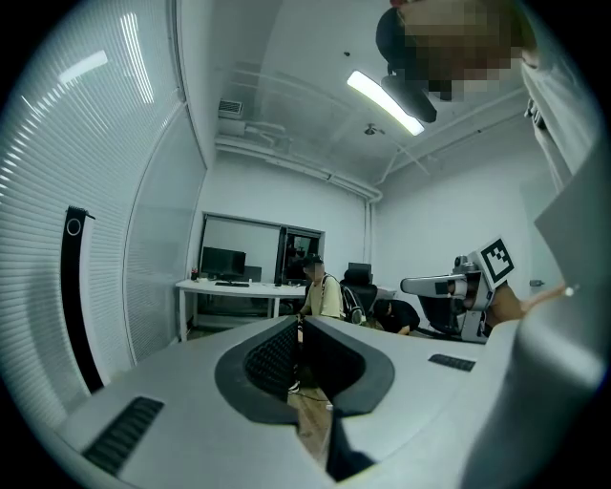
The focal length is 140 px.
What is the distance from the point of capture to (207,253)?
1807mm

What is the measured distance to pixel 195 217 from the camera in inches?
67.91

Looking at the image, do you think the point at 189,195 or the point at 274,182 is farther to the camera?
the point at 274,182

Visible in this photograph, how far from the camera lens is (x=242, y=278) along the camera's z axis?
2.04 m

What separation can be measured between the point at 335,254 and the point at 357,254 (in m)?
0.59

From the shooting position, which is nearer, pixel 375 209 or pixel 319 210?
pixel 319 210

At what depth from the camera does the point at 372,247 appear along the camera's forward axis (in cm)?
318.0

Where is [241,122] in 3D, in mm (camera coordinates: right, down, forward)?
(-934, -1820, 1668)

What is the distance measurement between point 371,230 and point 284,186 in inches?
87.13

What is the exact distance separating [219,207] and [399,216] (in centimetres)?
344.4

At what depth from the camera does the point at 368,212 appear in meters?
3.25

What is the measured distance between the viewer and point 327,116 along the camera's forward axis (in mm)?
1970

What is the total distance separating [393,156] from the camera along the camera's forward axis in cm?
240.8

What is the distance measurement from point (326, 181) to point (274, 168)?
112.0cm

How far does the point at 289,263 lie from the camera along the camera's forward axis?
2196mm

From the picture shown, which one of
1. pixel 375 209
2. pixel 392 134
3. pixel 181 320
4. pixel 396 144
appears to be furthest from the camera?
pixel 375 209

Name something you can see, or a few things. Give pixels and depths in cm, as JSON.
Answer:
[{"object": "desk", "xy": [244, 290], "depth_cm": 163.4}]

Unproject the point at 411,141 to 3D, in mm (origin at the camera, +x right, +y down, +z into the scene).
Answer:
(2034, -1938, 1988)
